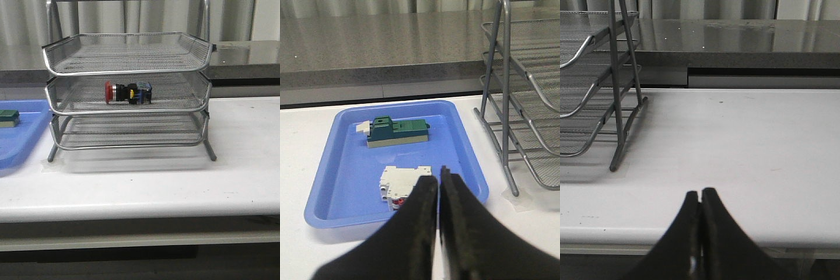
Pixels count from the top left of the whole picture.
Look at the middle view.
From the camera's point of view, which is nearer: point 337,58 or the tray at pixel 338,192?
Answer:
tray at pixel 338,192
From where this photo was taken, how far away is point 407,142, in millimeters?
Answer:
565
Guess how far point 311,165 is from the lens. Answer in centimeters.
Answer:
54.0
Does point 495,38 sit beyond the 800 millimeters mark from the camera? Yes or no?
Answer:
no
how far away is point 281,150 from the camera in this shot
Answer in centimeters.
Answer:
58.5
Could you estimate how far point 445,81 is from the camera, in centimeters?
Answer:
70.1
